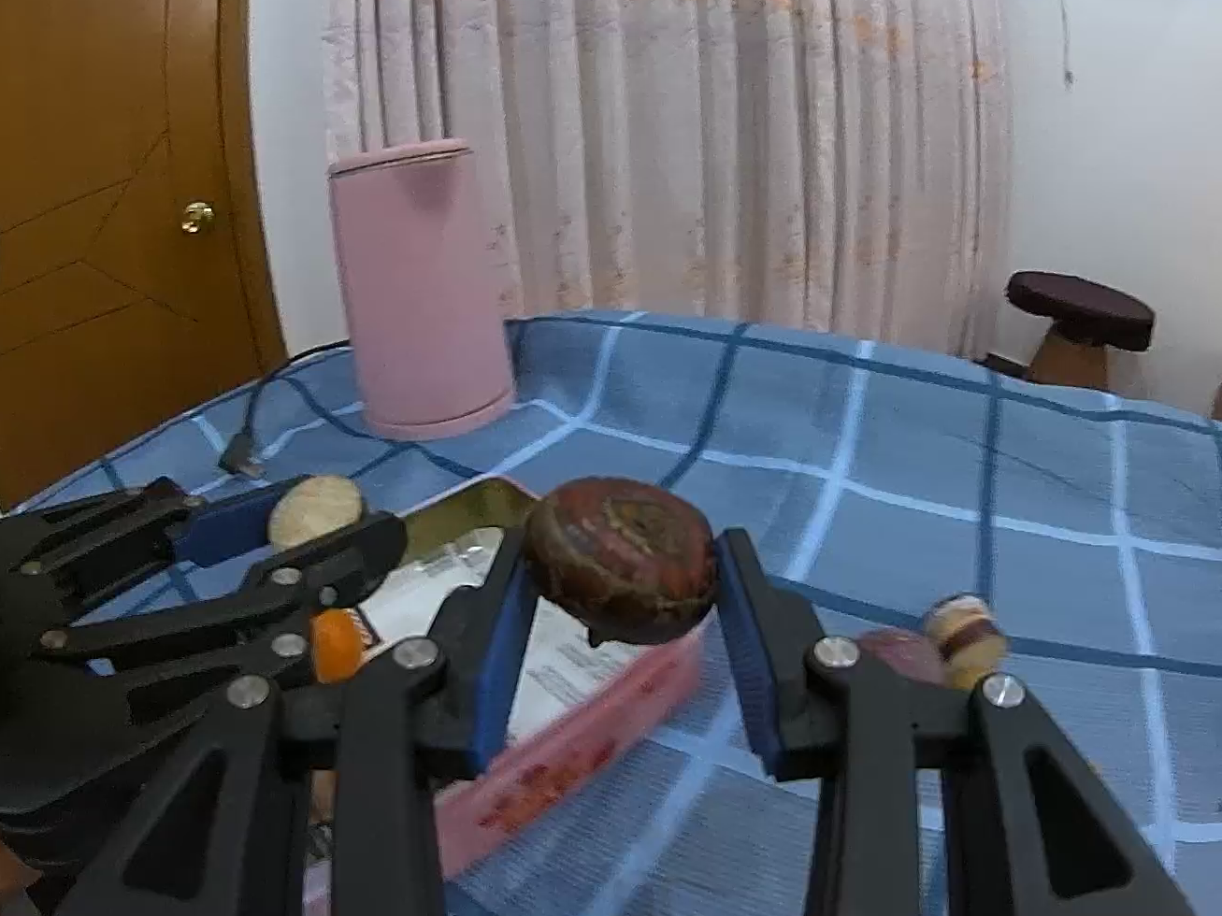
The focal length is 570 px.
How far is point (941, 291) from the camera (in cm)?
191.7
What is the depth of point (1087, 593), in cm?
22.7
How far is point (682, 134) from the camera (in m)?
1.192
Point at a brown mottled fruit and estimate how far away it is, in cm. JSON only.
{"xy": [620, 552], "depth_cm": 9.7}
